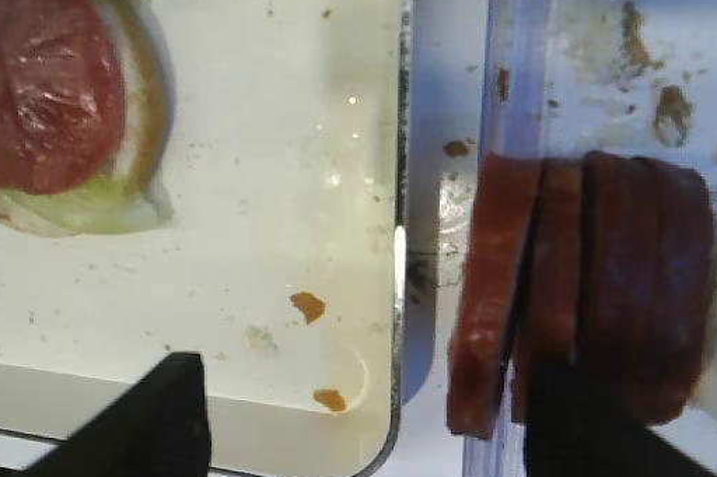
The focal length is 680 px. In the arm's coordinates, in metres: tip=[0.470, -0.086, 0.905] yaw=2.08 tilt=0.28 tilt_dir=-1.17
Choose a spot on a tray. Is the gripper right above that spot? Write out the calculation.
Tray: at (284, 175)
Where the gripper would land: (447, 232)
Gap right in the image ≈ -0.049 m
Gap up in the image ≈ 0.015 m
Image right, in the arm's axes = (cos(yaw), sin(yaw)) = (cos(2.08), sin(2.08)) = (-0.487, 0.873)
Image up, in the arm's axes = (-sin(yaw), cos(yaw)) = (-0.873, -0.487)
Move = gap right × image right + gap up × image up = -0.049 × (-0.487, 0.873) + 0.015 × (-0.873, -0.487) = (0.011, -0.050) m
Target = tip + move = (0.470, -0.086) + (0.011, -0.050) = (0.481, -0.136) m
Distance to move = √(0.011² + (-0.050)²) = 0.051 m
Lined up (within 0.02 m)? 0.051 ≥ 0.02, so no
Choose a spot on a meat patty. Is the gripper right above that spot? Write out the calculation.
Meat patty: at (20, 86)
Where the gripper would land: (447, 232)
Gap right in the image ≈ -0.110 m
Gap up in the image ≈ 0.042 m
Image right, in the arm's axes = (cos(yaw), sin(yaw)) = (cos(2.08), sin(2.08)) = (-0.487, 0.873)
Image up, in the arm's axes = (-sin(yaw), cos(yaw)) = (-0.873, -0.487)
Move = gap right × image right + gap up × image up = -0.110 × (-0.487, 0.873) + 0.042 × (-0.873, -0.487) = (0.017, -0.116) m
Target = tip + move = (0.470, -0.086) + (0.017, -0.116) = (0.487, -0.202) m
Distance to move = √(0.017² + (-0.116)²) = 0.117 m
Lined up (within 0.02 m)? 0.117 ≥ 0.02, so no
